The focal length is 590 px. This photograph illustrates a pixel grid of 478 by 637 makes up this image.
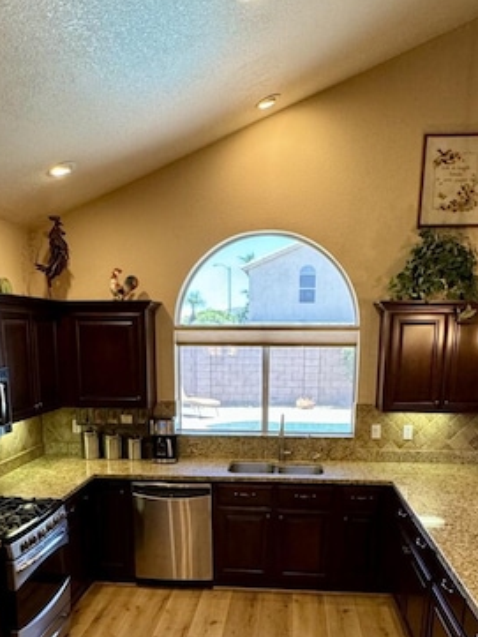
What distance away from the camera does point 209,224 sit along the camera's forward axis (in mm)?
5084

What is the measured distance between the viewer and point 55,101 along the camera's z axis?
3457 millimetres

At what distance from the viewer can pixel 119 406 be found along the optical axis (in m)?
4.77

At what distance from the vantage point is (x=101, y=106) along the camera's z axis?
3.71 meters

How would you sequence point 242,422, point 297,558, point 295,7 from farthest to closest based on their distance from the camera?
point 242,422
point 297,558
point 295,7

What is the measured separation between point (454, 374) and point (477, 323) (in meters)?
0.41

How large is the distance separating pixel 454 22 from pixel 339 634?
4342 mm

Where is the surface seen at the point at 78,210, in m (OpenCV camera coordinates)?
(-1.32, -0.80, 5.21)

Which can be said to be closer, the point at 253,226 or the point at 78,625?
the point at 78,625

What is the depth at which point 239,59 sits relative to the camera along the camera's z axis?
3.83m

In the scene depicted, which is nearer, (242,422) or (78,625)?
(78,625)

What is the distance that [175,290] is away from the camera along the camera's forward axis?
5083 mm

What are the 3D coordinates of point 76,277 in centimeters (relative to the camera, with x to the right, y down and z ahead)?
(-137, -27, 518)

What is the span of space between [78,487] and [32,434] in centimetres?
109

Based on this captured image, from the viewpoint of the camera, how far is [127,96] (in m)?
3.72

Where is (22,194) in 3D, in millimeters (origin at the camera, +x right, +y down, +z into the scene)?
(-1535, -794, 4494)

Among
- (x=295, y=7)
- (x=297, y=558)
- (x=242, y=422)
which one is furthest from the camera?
(x=242, y=422)

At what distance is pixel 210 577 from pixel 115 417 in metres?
1.63

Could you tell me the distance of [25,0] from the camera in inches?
105

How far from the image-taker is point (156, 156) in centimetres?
484

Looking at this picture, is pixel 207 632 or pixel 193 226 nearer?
pixel 207 632

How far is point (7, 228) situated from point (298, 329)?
243 cm

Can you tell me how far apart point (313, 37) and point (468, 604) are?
327 cm
